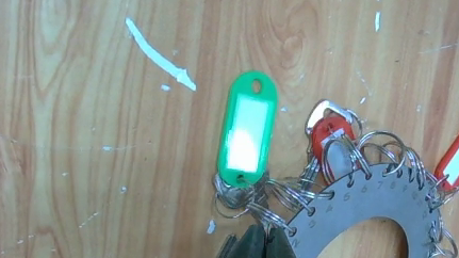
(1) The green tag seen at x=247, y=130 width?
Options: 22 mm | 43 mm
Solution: 22 mm
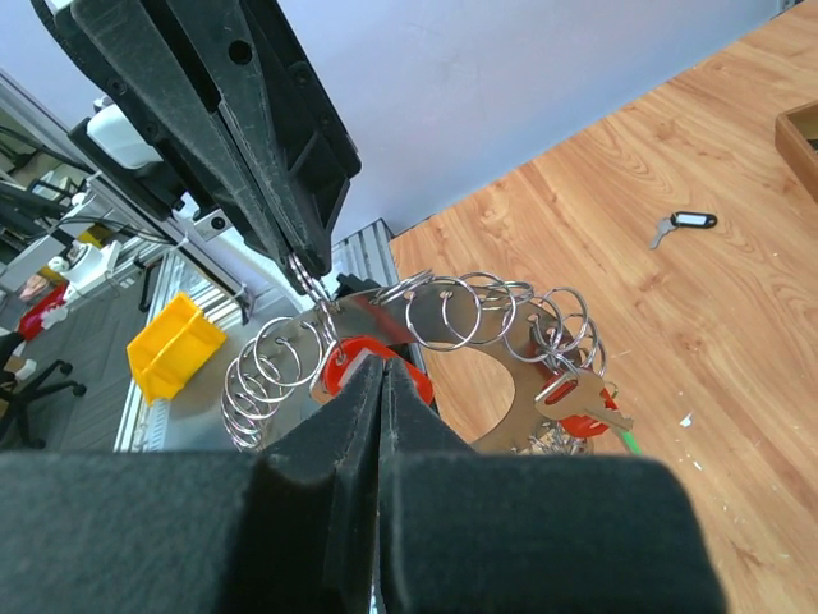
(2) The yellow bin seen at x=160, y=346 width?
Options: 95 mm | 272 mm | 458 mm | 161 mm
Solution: 161 mm
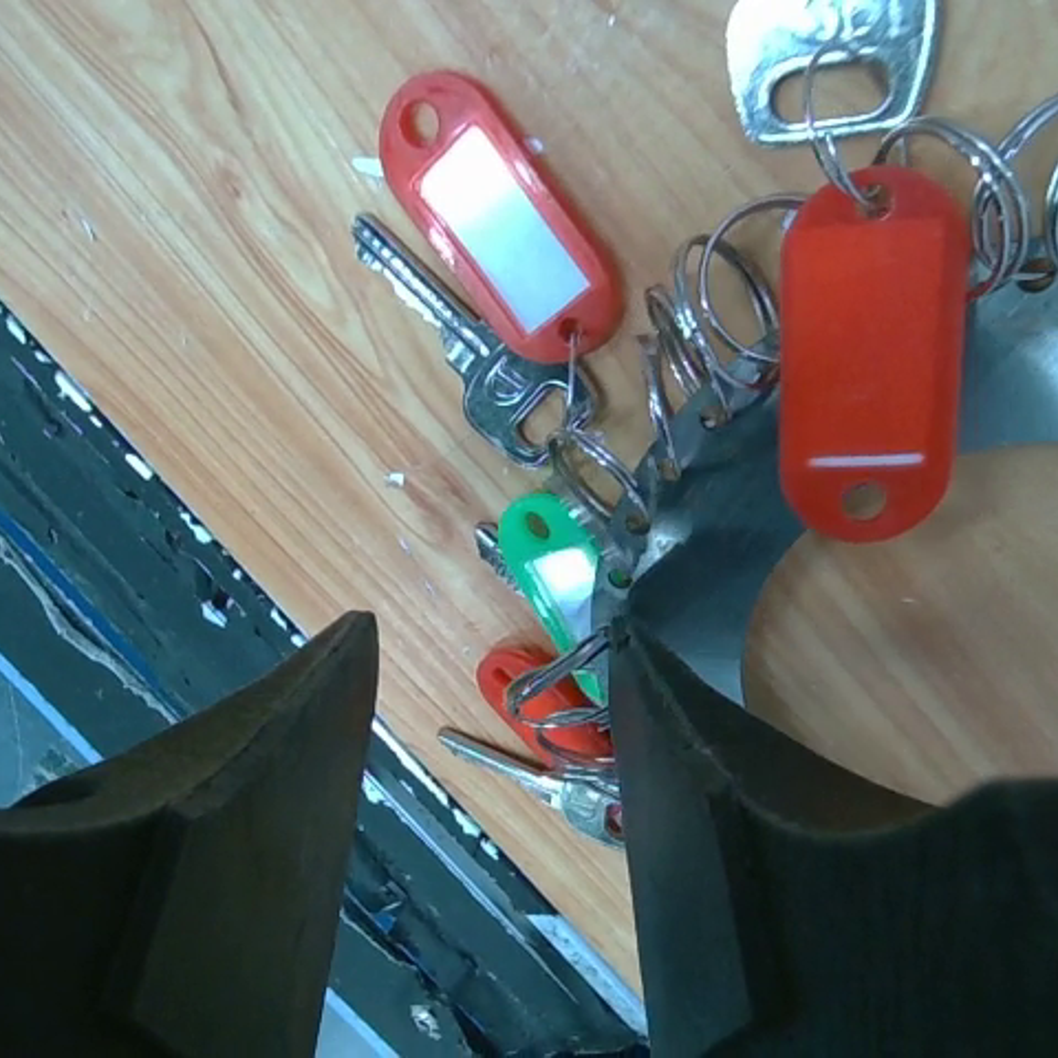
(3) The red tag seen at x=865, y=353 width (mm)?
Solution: 22 mm.
